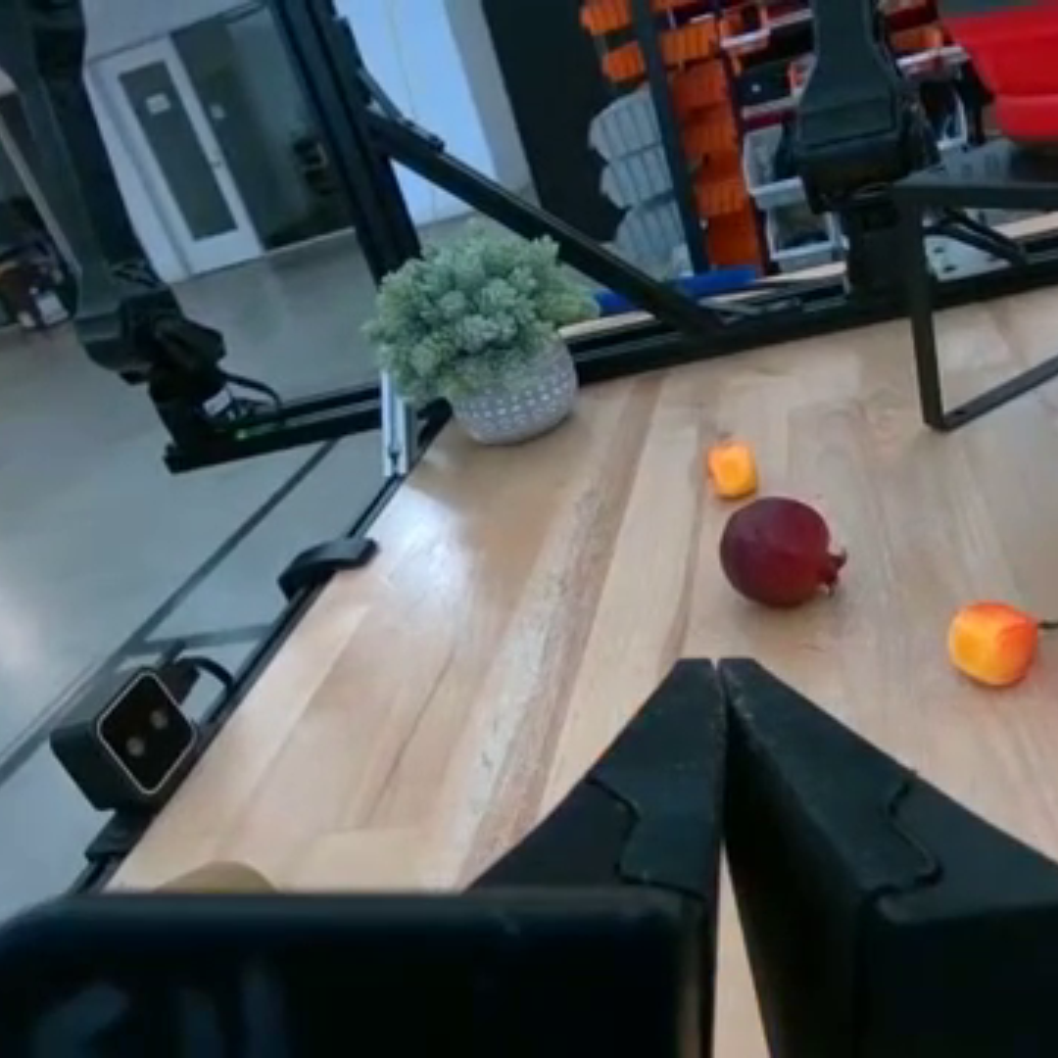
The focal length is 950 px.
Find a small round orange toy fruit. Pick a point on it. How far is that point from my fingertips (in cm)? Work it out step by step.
Where the fingertips would meet: pixel (709, 698), depth: about 10.9 cm
Small round orange toy fruit: pixel (988, 633), depth: about 33.5 cm
Ahead = object depth - fingertip depth = 33.5 - 10.9 = 22.6 cm
Right of the fingertips: about 12.1 cm
Down from the fingertips: about 1.6 cm
Total distance = sqrt(ahead^2 + right^2 + down^2) = sqrt(22.6^2 + 12.1^2 + 1.6^2) = 25.7 cm
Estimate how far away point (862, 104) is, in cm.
62.8
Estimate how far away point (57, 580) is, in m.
3.059
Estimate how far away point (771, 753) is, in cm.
8.0
